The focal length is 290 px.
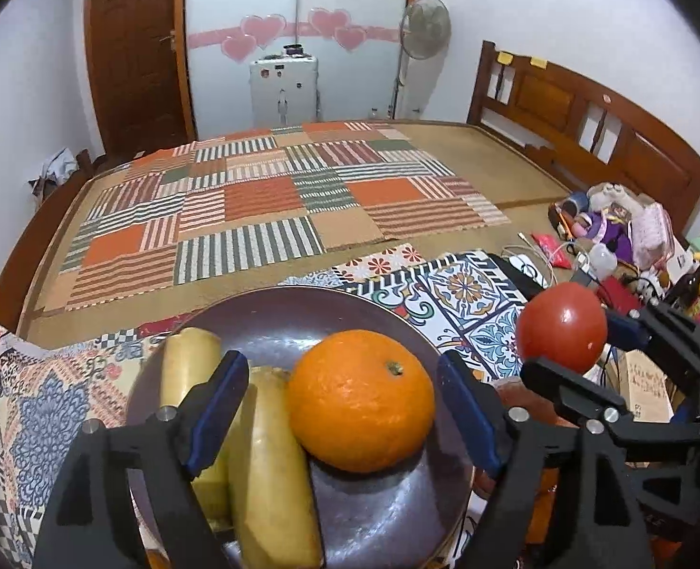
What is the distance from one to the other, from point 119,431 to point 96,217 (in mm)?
884

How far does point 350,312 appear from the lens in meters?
0.19

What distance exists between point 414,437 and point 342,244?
1.548 feet

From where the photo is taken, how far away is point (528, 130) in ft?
3.38

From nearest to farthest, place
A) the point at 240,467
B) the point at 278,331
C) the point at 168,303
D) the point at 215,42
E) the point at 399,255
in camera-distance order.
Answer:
1. the point at 240,467
2. the point at 278,331
3. the point at 168,303
4. the point at 399,255
5. the point at 215,42

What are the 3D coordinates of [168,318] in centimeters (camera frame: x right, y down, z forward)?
(-29.5, 5.8, 40.9)

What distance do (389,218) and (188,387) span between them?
56.6cm

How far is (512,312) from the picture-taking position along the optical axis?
0.22 m

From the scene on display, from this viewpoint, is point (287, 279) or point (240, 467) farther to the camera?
point (287, 279)

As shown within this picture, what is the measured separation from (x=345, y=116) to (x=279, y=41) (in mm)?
739

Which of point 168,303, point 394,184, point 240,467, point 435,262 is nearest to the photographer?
point 240,467

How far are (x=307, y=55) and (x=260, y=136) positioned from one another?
77.3 cm

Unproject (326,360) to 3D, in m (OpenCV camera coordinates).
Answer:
(-0.009, 0.030, 0.114)

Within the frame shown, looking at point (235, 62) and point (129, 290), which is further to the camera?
point (235, 62)

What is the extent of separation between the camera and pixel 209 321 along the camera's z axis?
17.3 cm

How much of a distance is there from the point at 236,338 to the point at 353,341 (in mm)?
90

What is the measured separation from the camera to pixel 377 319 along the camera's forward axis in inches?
7.17

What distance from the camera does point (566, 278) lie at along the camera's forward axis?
1.798 feet

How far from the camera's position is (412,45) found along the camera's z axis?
3.810 ft

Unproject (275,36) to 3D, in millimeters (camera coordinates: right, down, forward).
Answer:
(-449, -1526, 1273)

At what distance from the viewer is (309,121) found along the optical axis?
1444 millimetres

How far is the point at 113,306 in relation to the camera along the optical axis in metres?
0.41

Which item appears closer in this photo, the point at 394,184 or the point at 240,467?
the point at 240,467
